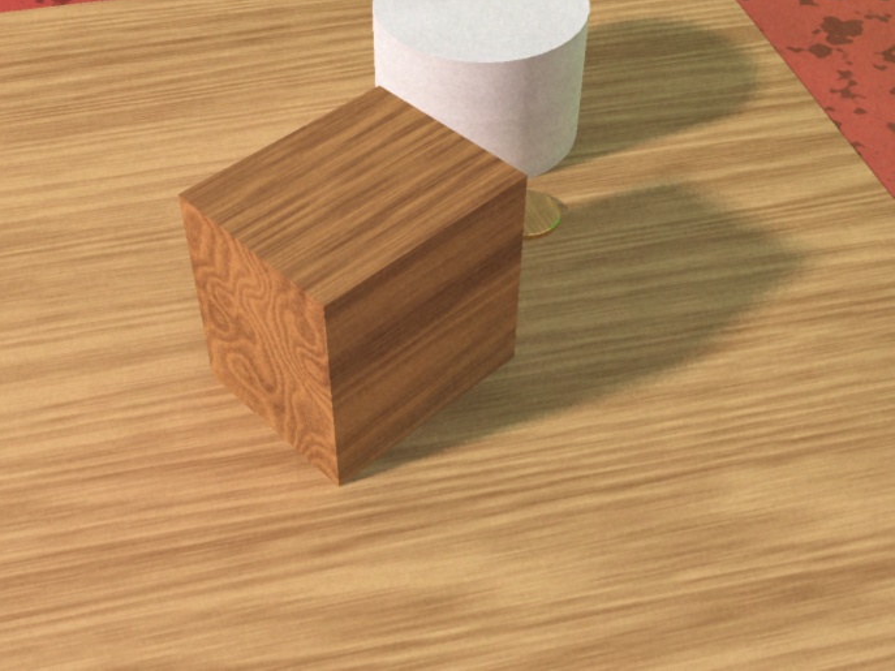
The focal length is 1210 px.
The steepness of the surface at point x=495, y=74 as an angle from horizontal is 90°.
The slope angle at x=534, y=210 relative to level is 0°.
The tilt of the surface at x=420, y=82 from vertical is 0°.
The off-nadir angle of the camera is 44°.
